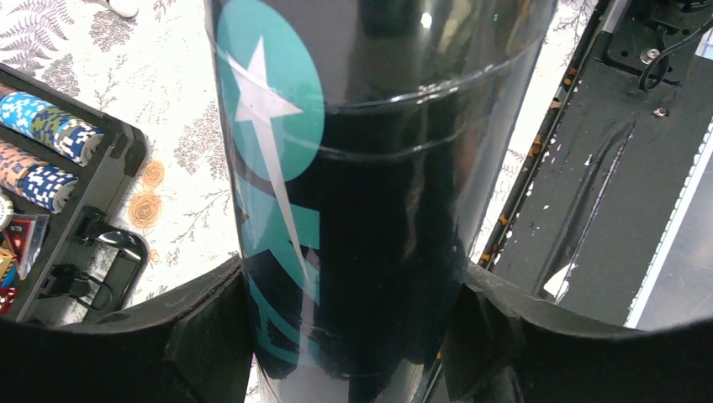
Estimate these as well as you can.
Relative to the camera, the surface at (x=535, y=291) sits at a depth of 326 mm.
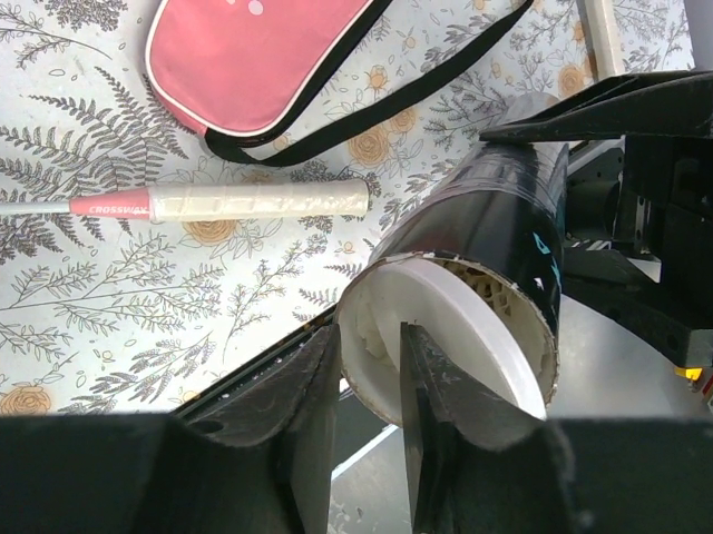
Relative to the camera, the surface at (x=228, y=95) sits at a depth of 341 mm.
